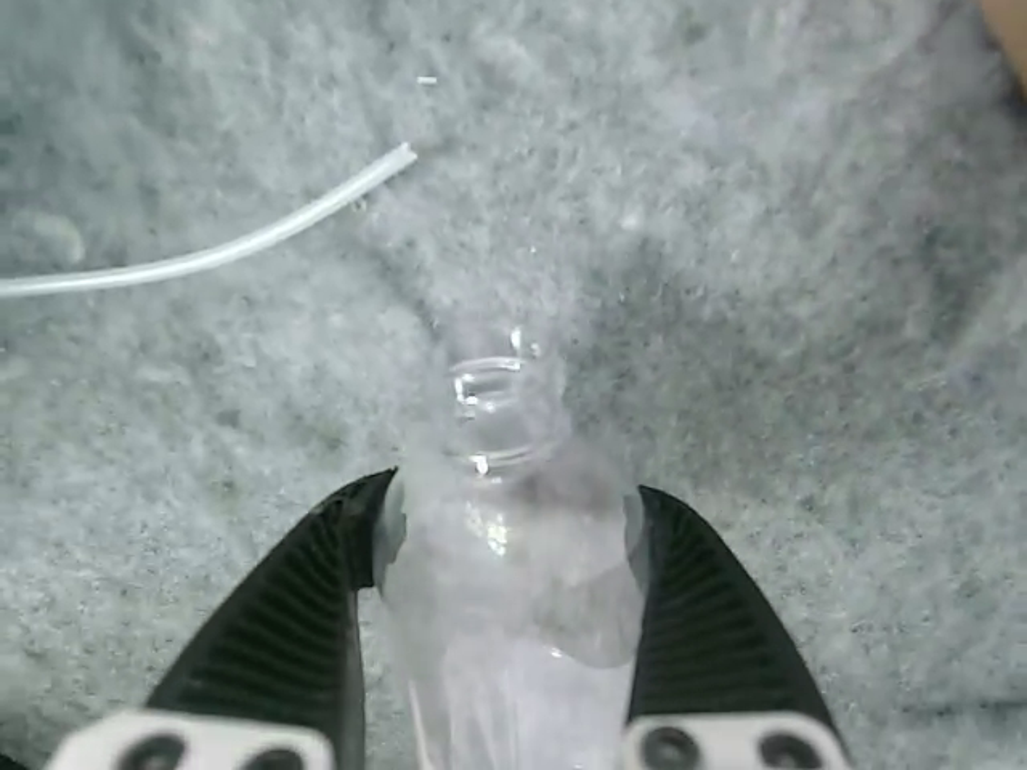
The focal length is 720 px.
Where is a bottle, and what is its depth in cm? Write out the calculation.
Pixel: (511, 549)
Endpoints: (376, 547), (645, 547)
Size in pixels = 645 - 376 = 269 px
Physical size ≈ 4.4 cm
Distance from the camera = focal length × physical size / size in pixels = 720 × 4.4 / 269 = 11.8 cm
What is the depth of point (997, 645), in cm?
17.1
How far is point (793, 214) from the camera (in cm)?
12.7
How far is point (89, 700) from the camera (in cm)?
18.4
